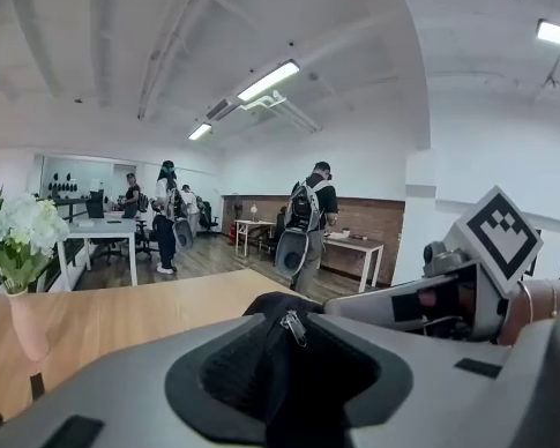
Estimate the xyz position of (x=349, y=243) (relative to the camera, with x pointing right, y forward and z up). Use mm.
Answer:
(964, 2306, -263)

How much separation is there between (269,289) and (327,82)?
9.237ft

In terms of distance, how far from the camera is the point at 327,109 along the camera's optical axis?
297.7 centimetres

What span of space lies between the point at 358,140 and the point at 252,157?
9.236ft

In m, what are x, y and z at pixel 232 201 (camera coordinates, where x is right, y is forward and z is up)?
(-1.422, 5.123, 0.681)

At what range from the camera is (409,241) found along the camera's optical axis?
2.07 meters

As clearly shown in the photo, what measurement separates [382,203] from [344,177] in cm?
80.5

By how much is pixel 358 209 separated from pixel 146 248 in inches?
148.62

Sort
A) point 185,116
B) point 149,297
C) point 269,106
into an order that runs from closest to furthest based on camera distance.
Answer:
point 149,297 → point 269,106 → point 185,116

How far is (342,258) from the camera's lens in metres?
2.98

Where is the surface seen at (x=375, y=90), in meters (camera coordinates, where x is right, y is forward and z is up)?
(1.514, 2.186, 2.164)

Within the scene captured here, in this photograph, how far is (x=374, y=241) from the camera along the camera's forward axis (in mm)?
2486

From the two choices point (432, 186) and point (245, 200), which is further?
point (245, 200)

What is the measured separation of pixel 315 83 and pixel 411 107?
1529 mm

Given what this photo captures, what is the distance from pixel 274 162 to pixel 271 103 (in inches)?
63.67

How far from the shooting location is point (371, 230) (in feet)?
8.63

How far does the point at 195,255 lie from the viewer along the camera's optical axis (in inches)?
128.56

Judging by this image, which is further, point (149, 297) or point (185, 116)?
point (185, 116)

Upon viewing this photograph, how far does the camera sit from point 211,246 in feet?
13.55

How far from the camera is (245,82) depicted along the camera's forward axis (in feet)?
8.80

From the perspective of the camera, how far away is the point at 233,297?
51.3 centimetres

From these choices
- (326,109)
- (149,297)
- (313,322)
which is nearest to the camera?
(313,322)

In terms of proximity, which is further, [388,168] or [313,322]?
[388,168]
